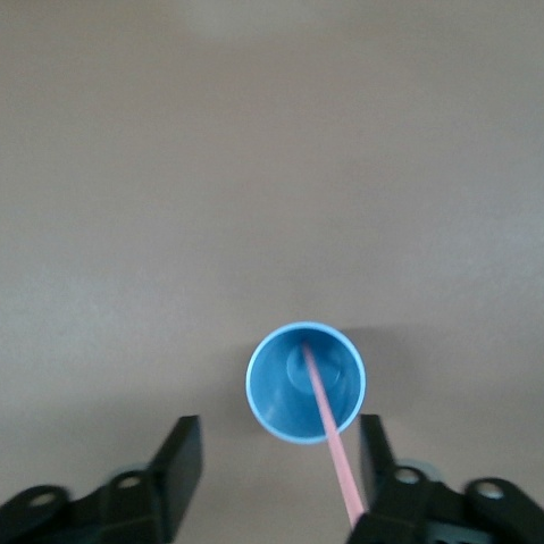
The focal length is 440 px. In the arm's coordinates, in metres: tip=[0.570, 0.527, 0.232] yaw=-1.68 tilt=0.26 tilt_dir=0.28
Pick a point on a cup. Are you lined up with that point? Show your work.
Cup: pixel (283, 392)
Spot straight below the gripper: (315, 380)
Error right in the picture ~ -0.027 m
Error up in the picture ~ -0.011 m
Picture right, in the arm's axes = (cos(yaw), sin(yaw)) = (cos(-1.68), sin(-1.68)) = (-0.109, -0.994)
Picture up, in the arm's axes = (-sin(yaw), cos(yaw)) = (0.994, -0.109)
Move = error right * picture right + error up * picture up = -0.027 * (-0.109, -0.994) + (-0.011) * (0.994, -0.109) = (-0.008, 0.028) m
Goal = tip + move = (0.570, 0.527) + (-0.008, 0.028) = (0.562, 0.555) m
Length of the move = sqrt((-0.008)**2 + 0.028**2) = 0.029 m
Lined up (within 0.02 m)? 0.029 >= 0.02, so no
